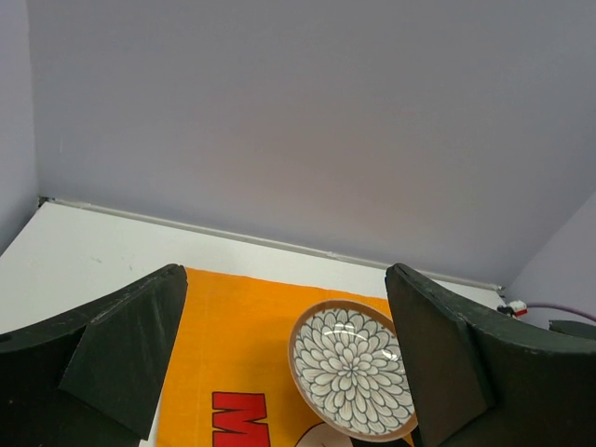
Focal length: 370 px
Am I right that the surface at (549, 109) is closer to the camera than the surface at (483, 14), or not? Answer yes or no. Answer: No
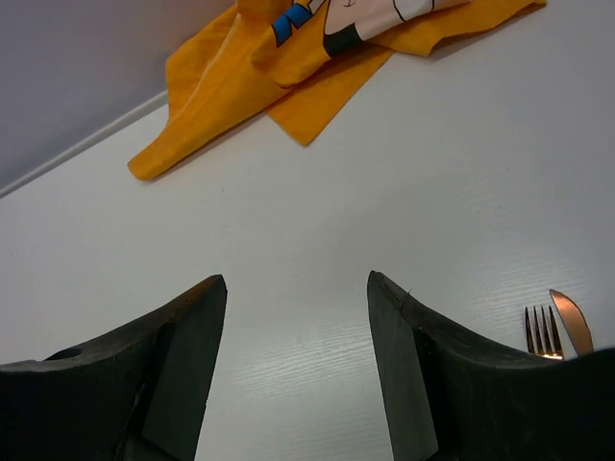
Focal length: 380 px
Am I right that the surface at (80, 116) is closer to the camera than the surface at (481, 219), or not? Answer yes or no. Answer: No
